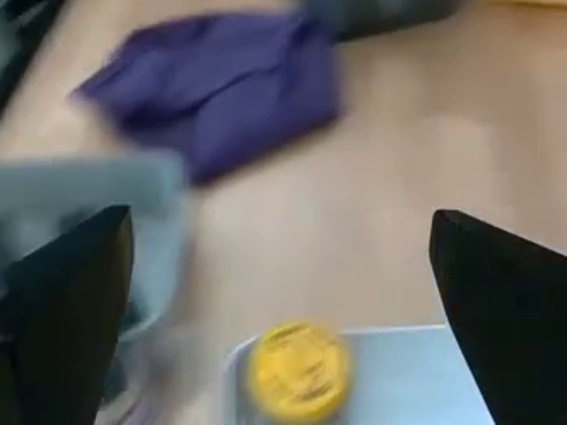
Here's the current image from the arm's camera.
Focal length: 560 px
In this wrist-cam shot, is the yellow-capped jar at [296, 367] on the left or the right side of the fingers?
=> right
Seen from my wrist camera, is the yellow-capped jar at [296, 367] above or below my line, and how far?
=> 141 mm down
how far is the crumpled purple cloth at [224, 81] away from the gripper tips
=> approx. 444 mm
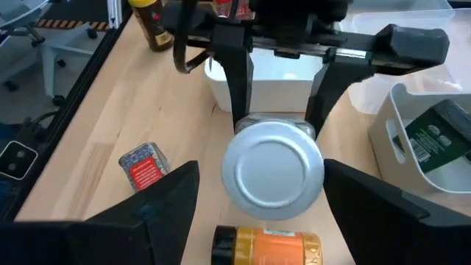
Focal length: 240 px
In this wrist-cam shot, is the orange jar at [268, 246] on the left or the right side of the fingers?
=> right
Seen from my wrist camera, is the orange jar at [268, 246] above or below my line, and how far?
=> 138 mm down
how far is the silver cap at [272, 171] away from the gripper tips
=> approx. 11 mm
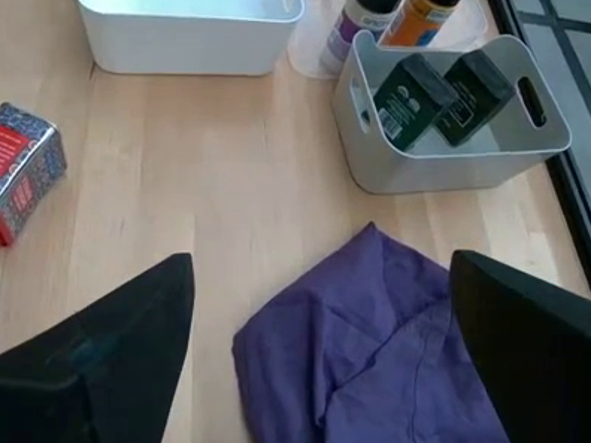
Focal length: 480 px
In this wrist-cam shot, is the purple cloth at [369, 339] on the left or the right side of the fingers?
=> right
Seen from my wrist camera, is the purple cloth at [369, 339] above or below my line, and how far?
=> 179 mm down
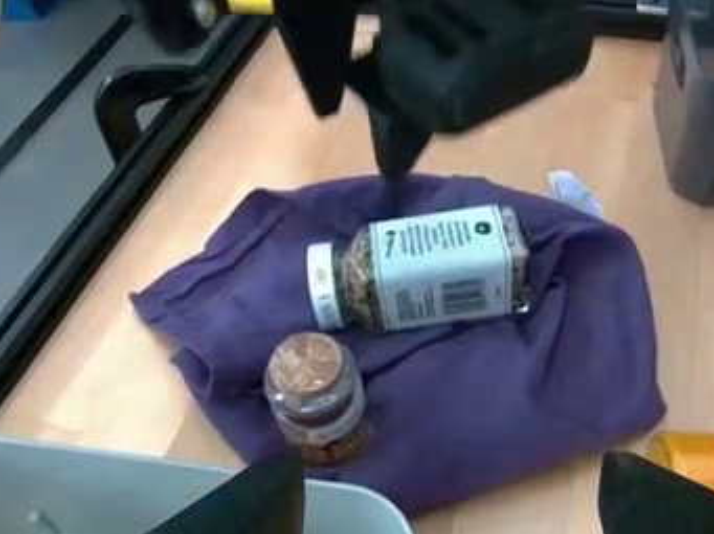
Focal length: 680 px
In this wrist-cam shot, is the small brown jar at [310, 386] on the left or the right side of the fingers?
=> left
